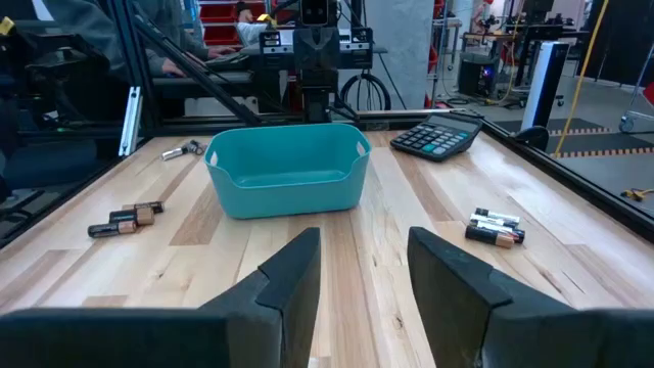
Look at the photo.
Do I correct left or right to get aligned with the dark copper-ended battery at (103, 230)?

left

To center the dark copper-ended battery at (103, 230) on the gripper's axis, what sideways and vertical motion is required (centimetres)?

27.6 left and 12.6 down

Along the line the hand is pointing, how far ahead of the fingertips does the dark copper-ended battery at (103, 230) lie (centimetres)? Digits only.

24.7

